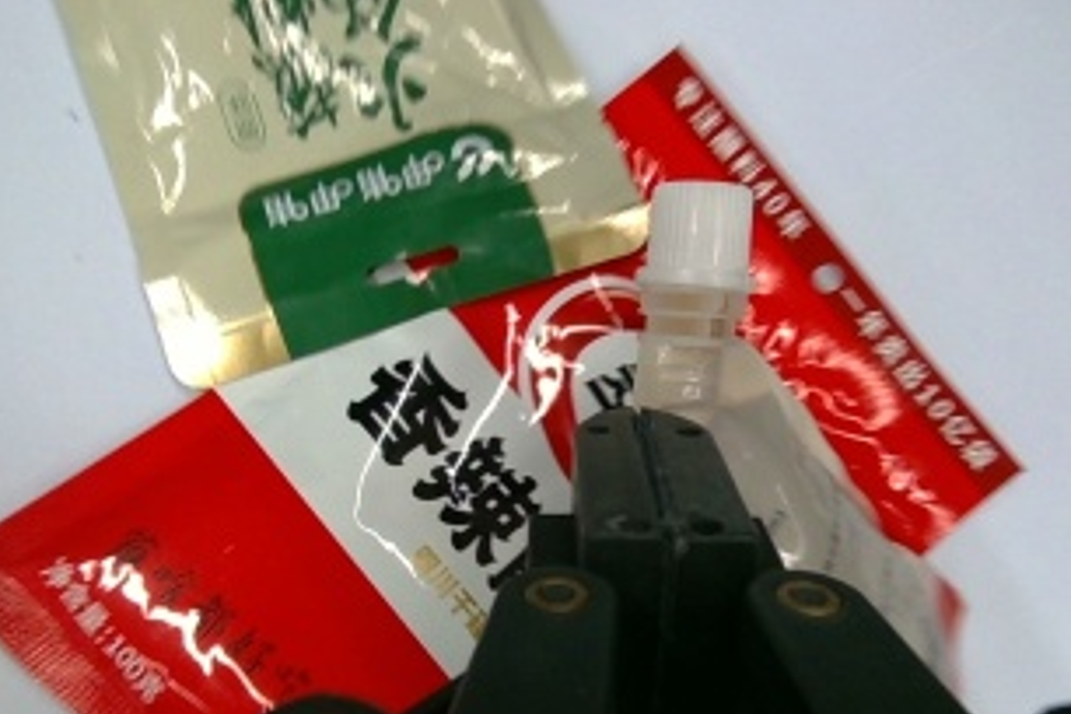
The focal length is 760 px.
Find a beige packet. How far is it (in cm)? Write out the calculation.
Position in the image: (355, 138)
Edge pixels: (119, 194), (563, 55)
Size in the image = sqrt((563 - 119)^2 + (194 - 55)^2) = 465 px
Physical size: about 12.7 cm
Distance from the camera = focal length * physical size / size in the image = 760 * 12.7 / 465 = 20.8 cm
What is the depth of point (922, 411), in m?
0.220
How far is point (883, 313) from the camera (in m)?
0.222
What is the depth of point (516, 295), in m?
0.206
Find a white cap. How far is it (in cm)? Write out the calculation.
Position in the image: (701, 211)
Edge pixels: (694, 183), (694, 285)
Size in the image = 285 - 183 = 102 px
Physical size: about 2.2 cm
Distance from the camera = focal length * physical size / size in the image = 760 * 2.2 / 102 = 16.4 cm
